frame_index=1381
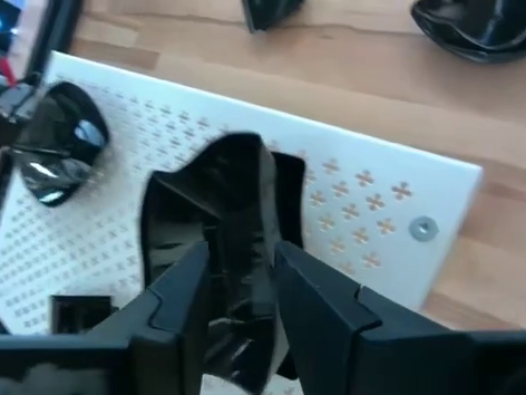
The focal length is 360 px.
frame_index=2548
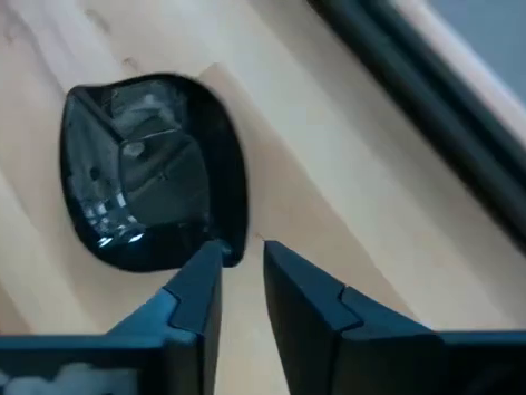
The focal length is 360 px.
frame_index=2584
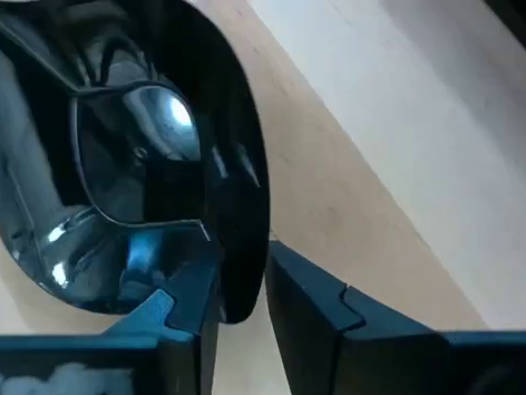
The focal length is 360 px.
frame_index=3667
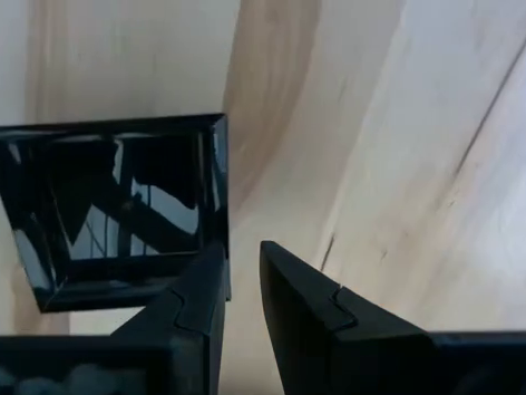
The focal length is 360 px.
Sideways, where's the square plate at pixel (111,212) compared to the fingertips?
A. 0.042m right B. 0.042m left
B.
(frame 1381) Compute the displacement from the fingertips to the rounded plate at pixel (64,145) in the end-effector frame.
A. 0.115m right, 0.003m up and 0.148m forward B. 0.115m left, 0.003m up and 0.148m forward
B.
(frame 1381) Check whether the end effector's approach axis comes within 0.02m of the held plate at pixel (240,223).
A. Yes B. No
A.
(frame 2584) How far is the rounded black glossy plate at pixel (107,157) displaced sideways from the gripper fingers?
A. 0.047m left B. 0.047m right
A.
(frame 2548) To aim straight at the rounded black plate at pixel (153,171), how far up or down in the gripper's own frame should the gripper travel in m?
0.010m up
